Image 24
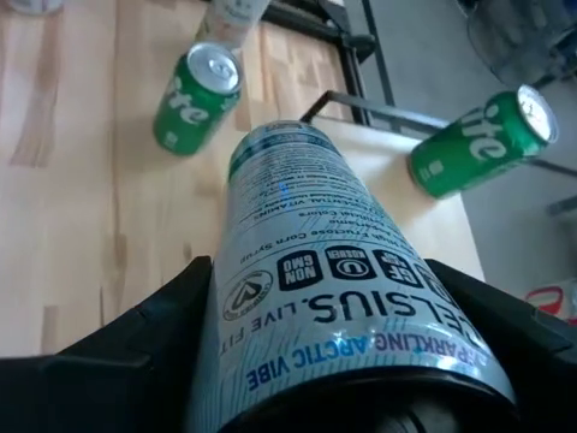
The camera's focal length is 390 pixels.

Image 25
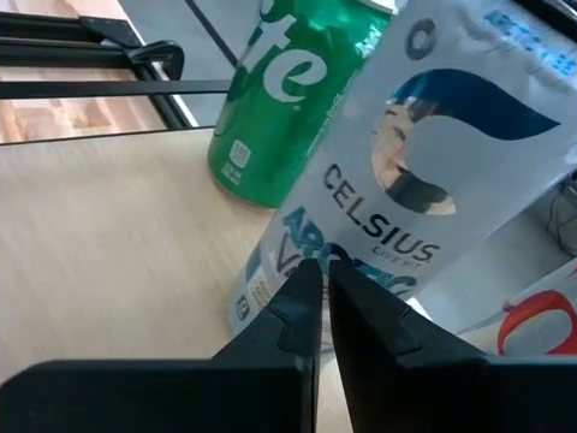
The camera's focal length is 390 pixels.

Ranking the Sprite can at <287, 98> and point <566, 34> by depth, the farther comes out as the Sprite can at <287, 98>.
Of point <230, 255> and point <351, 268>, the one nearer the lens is point <351, 268>.
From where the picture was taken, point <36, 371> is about 34 mm away.
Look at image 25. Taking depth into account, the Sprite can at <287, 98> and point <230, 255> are 82 mm apart.
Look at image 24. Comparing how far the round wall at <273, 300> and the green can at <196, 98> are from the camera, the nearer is the round wall.
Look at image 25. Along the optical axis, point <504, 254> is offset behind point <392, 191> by 2018 mm.
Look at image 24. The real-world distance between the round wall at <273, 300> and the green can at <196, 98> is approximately 321 mm.
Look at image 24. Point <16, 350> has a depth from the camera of 314 mm.
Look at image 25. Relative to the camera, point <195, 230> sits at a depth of 200 mm.
